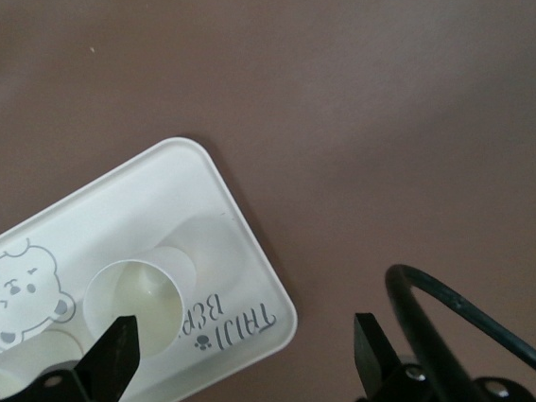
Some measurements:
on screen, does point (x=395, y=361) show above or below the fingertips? Below
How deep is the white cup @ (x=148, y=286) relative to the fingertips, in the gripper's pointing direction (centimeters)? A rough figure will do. About 18 cm
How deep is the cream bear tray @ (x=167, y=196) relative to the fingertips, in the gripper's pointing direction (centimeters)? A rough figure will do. About 18 cm
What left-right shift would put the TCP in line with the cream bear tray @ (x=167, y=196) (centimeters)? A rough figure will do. 8 cm left
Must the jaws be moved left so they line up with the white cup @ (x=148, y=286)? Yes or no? Yes
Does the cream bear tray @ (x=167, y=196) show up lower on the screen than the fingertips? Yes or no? No
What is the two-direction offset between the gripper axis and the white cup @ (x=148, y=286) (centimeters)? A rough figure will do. 10 cm left, 6 cm down
